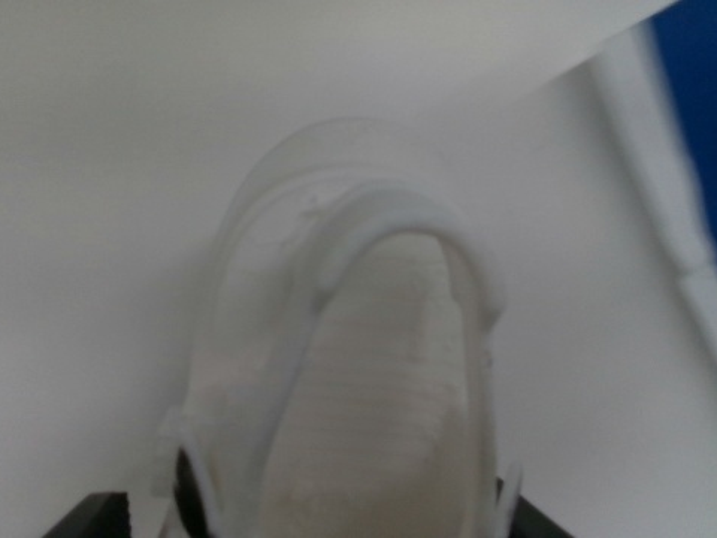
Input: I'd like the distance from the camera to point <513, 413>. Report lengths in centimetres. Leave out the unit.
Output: 15.9
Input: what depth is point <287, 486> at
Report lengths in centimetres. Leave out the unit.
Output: 14.8
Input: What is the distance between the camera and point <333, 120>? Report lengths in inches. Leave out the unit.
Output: 5.9
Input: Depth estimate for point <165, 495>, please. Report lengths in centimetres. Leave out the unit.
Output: 15.6
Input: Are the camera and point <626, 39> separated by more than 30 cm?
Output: No.
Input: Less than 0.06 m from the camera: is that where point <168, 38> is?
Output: No.
